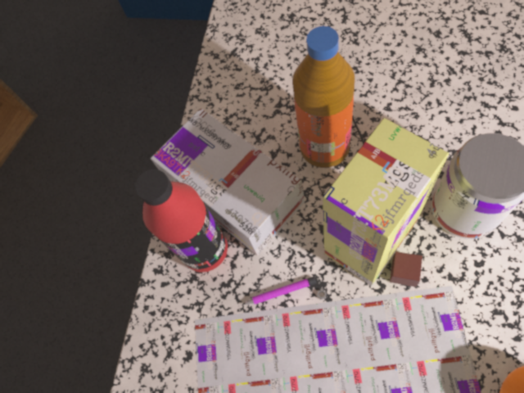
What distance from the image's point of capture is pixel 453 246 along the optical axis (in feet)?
1.815

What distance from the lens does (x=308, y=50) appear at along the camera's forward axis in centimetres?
44.9

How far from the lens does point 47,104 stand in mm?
1941

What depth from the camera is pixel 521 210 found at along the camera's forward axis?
0.559 m

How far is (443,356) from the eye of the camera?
50.8cm

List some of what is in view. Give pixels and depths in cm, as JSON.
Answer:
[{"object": "jar", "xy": [480, 186], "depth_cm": 45.4}]

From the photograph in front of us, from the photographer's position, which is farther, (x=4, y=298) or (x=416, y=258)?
(x=4, y=298)

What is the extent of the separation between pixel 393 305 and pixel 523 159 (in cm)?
20.5

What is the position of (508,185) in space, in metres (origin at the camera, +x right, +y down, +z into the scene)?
(0.233, -0.010, 0.451)

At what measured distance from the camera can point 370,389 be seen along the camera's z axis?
0.505 metres

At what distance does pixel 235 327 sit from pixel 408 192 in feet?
0.862

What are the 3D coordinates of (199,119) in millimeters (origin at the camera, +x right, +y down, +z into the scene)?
(-78, -95, 590)

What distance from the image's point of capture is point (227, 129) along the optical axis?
0.579m

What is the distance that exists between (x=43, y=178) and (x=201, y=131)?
1432 millimetres

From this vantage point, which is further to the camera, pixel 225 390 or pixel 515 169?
pixel 225 390

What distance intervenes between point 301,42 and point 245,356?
445 millimetres

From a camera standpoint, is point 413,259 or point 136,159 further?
point 136,159

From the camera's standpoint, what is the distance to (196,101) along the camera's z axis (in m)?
0.683
